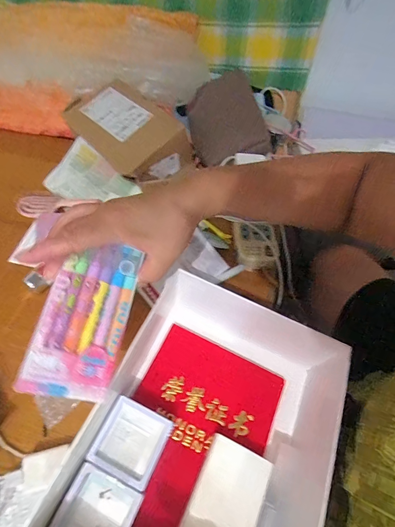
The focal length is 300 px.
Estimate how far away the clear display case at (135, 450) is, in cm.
34.4
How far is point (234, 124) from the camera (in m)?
0.579
